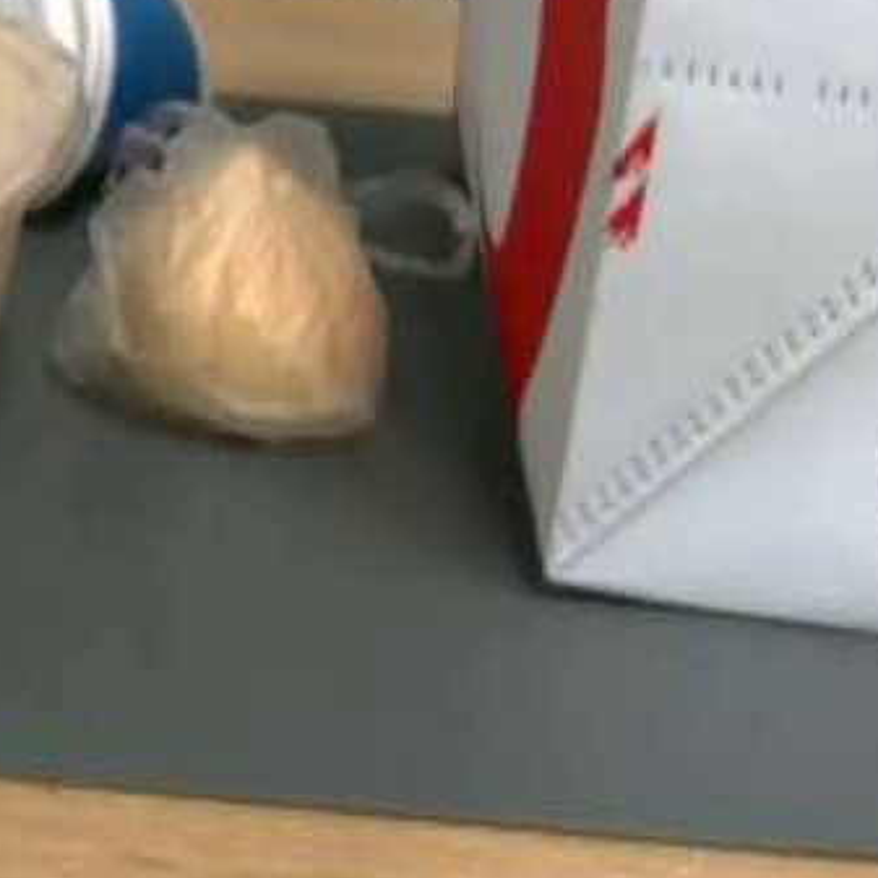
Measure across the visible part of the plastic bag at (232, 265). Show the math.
True size ≈ 8.4 cm
Opposite edges: (91, 227), (383, 307)
Size in the image = √((383 - 91)² + (307 - 227)²) = 303 px
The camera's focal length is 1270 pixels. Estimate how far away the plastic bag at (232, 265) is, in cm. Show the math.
Distance from the camera = focal length · true size / size in the image = 1270 · 8.4 / 303 = 35.2 cm
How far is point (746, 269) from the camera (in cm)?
25.7
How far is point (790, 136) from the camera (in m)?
0.248
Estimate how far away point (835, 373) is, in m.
0.263
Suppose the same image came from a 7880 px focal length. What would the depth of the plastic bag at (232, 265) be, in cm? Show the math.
Distance from the camera = focal length · true size / size in the image = 7880 · 8.4 / 303 = 218.5 cm
